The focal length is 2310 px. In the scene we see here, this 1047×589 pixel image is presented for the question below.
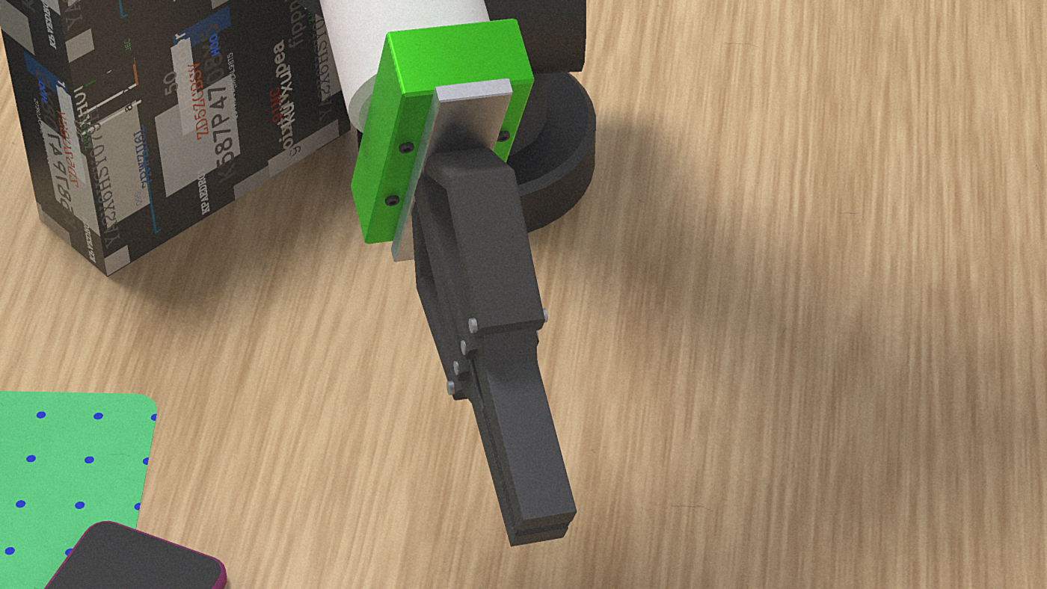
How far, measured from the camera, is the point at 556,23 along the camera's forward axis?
3.582ft

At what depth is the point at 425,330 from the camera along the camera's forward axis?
1.130 m

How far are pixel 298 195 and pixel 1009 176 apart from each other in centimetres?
37.1

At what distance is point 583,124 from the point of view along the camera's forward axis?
1.184 meters

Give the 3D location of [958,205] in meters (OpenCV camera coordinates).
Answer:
(0.224, -0.046, 1.193)

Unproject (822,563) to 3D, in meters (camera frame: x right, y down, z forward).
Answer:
(0.133, 0.120, 1.030)

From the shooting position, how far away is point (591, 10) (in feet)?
4.283

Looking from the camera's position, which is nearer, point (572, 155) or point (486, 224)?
point (486, 224)

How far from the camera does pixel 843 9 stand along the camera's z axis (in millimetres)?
1306

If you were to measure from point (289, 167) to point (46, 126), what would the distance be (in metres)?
0.145

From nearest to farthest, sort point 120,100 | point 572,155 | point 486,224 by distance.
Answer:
point 486,224
point 120,100
point 572,155

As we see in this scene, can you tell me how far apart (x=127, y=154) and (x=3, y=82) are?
17.7 centimetres

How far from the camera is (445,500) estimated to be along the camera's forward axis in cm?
105.5

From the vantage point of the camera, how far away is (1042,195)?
3.932 ft

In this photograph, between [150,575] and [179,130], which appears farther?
[179,130]

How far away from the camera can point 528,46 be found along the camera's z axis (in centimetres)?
110.1

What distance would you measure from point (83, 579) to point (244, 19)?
28.8cm

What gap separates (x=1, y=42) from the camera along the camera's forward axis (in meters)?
1.285

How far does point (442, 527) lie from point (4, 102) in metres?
0.380

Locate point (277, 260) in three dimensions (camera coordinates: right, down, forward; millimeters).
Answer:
(-124, -17, 1164)

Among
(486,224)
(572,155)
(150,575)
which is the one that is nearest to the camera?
(486,224)

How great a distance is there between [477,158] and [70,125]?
408 millimetres

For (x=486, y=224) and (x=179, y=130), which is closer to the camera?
(x=486, y=224)
